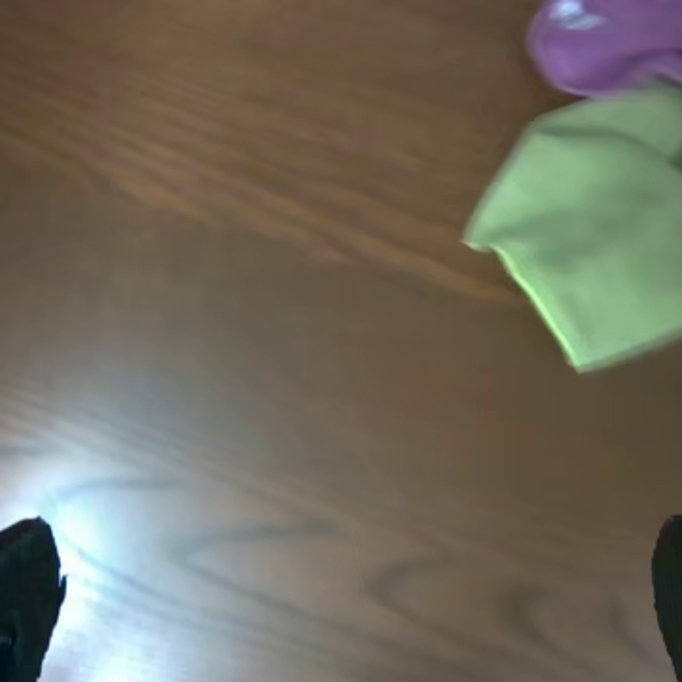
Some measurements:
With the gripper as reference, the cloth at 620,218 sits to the right.
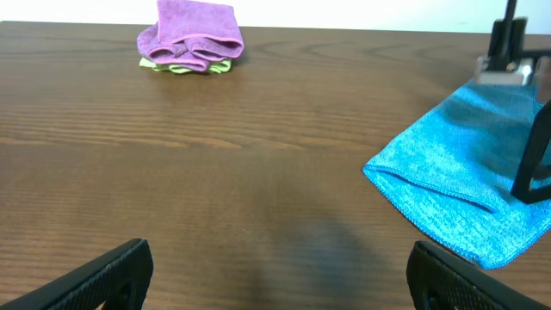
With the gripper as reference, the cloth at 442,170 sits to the right.
